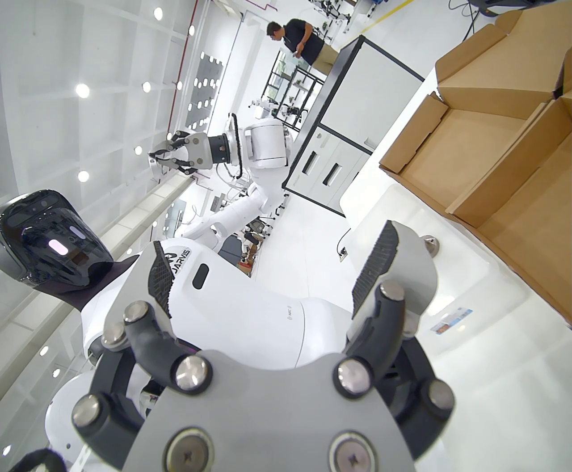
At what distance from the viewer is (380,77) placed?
865mm

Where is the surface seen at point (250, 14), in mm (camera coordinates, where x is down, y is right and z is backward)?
(-5830, -635, -5497)

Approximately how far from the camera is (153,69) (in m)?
5.114

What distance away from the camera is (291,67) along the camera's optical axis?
5839mm

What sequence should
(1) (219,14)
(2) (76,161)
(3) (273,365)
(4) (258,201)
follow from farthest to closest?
(1) (219,14), (2) (76,161), (4) (258,201), (3) (273,365)

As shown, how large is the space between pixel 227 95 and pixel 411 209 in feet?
23.448

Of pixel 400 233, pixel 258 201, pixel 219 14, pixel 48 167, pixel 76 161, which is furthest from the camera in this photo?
pixel 219 14

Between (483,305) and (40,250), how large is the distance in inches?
30.95

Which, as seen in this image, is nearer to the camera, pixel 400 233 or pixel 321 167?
pixel 400 233

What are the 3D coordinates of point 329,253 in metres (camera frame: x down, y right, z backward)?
(0.290, 0.650, -2.554)

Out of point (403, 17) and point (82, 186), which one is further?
point (82, 186)

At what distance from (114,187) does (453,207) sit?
22.358ft

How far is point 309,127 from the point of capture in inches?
40.38

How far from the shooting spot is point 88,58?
362.4 cm

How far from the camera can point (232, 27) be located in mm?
5675

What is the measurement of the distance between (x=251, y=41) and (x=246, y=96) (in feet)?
4.604

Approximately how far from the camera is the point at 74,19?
122.21 inches

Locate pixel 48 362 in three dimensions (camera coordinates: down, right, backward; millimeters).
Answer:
(2748, -4635, -4129)

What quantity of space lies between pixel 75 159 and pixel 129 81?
210.2cm

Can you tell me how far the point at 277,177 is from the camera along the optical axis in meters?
0.530

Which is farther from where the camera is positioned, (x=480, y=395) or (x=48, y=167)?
(x=48, y=167)

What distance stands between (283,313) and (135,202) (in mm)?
7160

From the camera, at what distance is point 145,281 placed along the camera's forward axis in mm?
94
